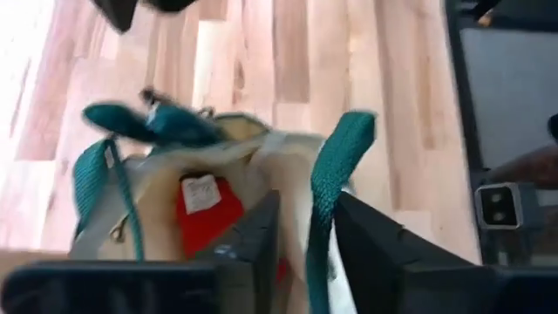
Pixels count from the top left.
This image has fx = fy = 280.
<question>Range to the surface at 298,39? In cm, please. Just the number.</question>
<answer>34.4</answer>
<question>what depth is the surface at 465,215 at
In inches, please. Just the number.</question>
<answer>12.4</answer>
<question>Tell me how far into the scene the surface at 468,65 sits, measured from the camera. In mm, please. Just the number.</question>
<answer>360</answer>
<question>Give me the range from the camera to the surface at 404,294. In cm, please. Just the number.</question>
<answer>5.7</answer>
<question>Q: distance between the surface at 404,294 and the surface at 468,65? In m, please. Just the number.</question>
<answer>0.402</answer>
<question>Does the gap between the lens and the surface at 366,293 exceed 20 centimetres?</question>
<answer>No.</answer>
